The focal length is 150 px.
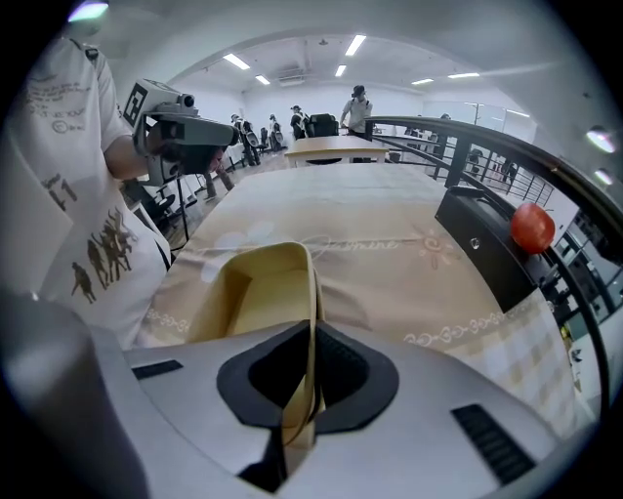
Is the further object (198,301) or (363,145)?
(363,145)

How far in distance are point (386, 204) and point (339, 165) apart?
0.368m

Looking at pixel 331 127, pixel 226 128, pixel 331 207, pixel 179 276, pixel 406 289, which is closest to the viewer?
pixel 226 128

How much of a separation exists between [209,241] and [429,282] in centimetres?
42.9

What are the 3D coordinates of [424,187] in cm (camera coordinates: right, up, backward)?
(36.8, 20.2, -39.0)

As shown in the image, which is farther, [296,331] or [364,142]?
[364,142]

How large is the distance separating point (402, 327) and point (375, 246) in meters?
0.136

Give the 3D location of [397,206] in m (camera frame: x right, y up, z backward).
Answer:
(0.210, 0.105, -0.321)

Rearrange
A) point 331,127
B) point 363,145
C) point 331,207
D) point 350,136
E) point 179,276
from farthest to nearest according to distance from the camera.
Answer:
point 331,127
point 350,136
point 363,145
point 331,207
point 179,276

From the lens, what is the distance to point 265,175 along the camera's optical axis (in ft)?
1.958

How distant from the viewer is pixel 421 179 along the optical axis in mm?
443

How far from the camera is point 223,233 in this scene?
0.314 metres

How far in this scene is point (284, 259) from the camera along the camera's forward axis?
0.172 meters

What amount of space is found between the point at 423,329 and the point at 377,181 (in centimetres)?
44.6

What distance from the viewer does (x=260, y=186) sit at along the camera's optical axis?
503 mm

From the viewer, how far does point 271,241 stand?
27.6 cm

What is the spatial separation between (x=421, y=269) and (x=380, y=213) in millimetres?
157

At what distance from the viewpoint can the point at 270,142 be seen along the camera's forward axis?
4.315 meters

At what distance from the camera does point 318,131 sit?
217.4 centimetres

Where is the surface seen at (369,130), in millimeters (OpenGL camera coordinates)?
(718, 1489, -1466)

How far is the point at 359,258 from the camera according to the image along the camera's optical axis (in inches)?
8.86

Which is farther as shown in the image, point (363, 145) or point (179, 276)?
point (363, 145)

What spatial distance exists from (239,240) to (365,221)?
0.866ft
